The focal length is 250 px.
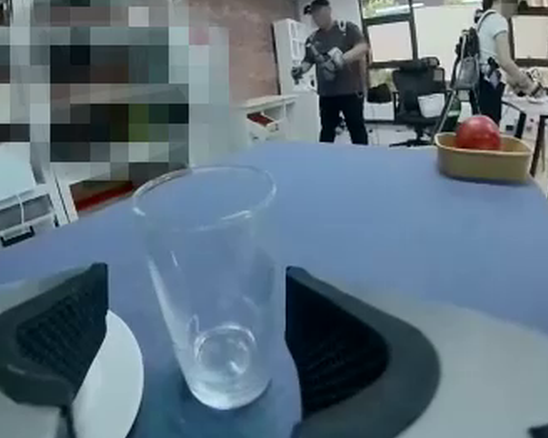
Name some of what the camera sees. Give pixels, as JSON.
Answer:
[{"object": "glass", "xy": [213, 276]}]

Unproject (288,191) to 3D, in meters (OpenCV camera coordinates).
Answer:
(0.024, -0.044, 0.427)

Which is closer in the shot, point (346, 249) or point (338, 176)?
point (346, 249)

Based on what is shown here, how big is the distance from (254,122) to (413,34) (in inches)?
142.26

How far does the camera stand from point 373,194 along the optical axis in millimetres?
403

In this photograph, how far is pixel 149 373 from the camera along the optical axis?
16.0 centimetres

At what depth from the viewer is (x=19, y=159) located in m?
0.73

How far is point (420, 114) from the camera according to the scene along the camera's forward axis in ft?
9.05

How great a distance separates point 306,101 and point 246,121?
142.7 cm

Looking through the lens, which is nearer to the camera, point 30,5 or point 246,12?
point 30,5

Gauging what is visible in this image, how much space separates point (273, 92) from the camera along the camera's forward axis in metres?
3.67

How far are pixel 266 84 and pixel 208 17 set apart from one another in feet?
4.86

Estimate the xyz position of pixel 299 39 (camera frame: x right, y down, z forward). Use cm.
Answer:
(59.5, -281.6, 351.7)

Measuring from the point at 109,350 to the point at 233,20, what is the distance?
3530 millimetres

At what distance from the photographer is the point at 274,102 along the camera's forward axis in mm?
2712

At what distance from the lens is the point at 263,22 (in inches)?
121.50

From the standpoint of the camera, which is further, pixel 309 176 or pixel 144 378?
pixel 309 176

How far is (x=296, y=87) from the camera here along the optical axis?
148.06 inches
